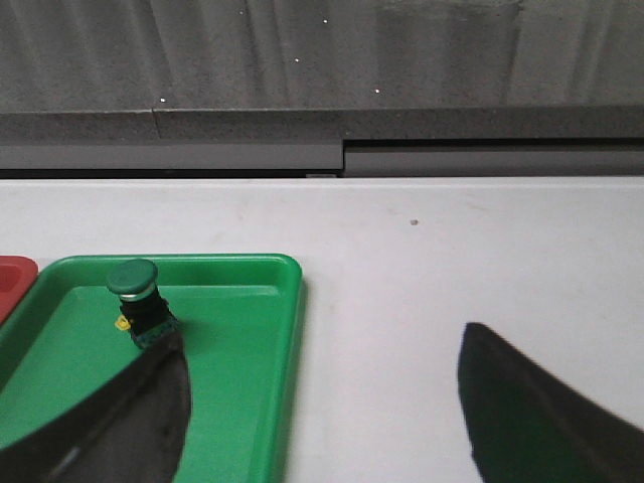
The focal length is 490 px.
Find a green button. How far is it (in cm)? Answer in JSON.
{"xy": [128, 279], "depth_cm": 38.3}
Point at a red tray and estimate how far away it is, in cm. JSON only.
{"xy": [18, 271], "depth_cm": 48.1}
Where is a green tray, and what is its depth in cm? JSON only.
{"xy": [235, 302], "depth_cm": 46.5}
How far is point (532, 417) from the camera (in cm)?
8.1
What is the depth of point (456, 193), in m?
0.583
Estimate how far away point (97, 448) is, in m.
0.072
